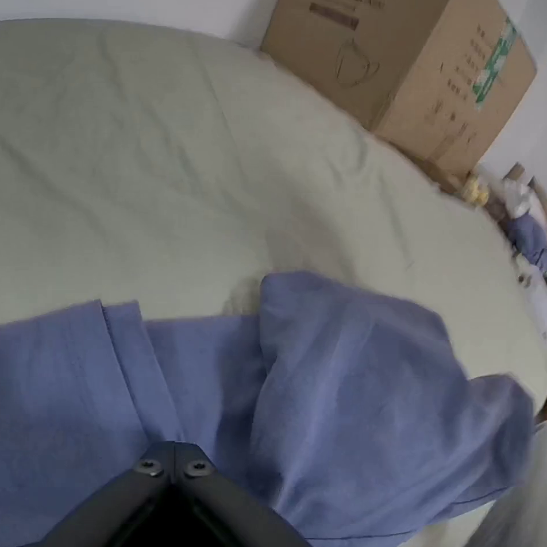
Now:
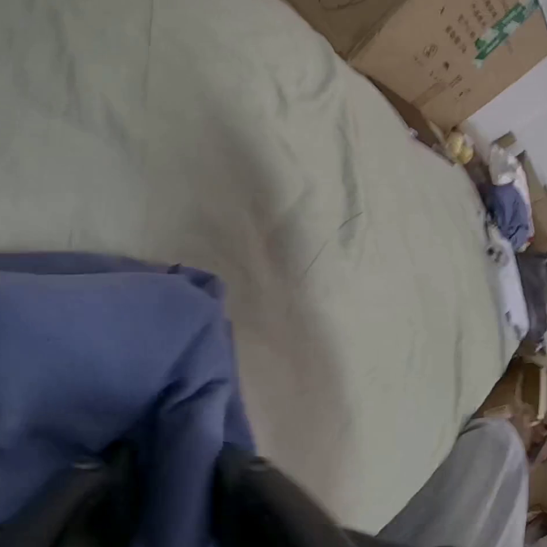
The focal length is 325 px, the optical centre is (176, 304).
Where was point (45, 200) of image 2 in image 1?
[197, 259]
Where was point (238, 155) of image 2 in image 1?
[320, 224]
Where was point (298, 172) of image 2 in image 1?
[363, 234]
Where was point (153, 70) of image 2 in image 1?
[242, 157]
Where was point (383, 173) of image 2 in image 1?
[422, 227]
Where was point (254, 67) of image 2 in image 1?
[309, 150]
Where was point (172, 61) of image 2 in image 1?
[252, 149]
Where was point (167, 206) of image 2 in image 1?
[284, 265]
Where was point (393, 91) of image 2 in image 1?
[412, 151]
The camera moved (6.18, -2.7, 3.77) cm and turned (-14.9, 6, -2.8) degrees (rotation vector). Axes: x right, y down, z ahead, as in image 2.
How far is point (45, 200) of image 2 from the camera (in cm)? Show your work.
Match in image 1: (197, 259)
Lens distortion: too large to triangulate
Depth by eye ~ 15.1 cm
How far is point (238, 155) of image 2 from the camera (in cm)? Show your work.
Match in image 1: (320, 224)
Lens distortion: too large to triangulate
Depth by eye ~ 21.4 cm
